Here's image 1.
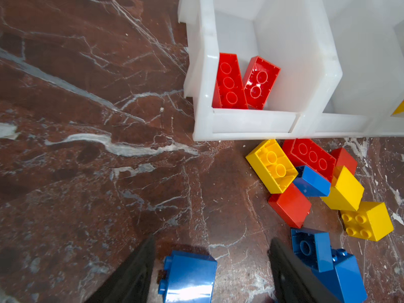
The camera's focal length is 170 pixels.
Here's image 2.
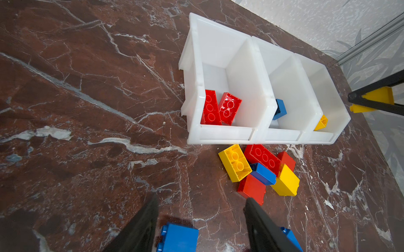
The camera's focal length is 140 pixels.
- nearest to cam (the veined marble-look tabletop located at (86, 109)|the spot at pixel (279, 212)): The veined marble-look tabletop located at (86, 109).
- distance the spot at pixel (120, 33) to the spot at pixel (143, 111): 14.5 centimetres.
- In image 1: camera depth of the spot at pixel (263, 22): 22.2 centimetres.
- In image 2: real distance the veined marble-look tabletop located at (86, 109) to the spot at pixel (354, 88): 99.0 centimetres.
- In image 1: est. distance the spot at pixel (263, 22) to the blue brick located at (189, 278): 28.5 centimetres.
